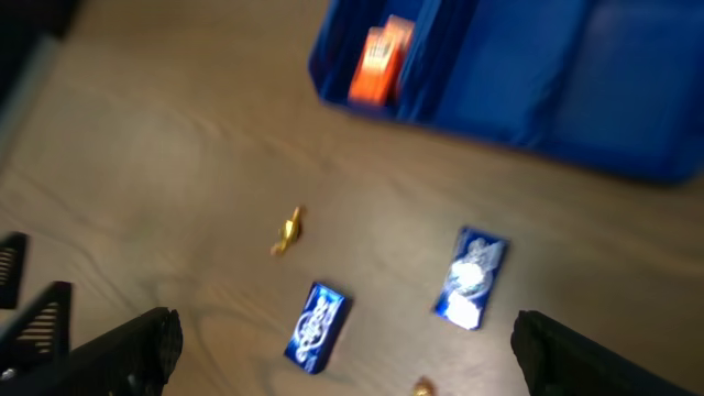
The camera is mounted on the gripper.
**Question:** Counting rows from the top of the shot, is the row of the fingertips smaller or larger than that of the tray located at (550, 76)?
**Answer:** larger

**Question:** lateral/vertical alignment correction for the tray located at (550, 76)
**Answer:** 7 inches right and 1 inch up

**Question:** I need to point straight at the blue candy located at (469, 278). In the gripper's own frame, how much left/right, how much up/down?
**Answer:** 4 inches right and 5 inches down

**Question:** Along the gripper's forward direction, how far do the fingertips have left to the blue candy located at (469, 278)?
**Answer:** 6 inches

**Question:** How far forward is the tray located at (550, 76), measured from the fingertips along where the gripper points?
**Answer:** 10 inches

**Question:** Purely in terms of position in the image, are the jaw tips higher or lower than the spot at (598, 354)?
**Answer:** higher

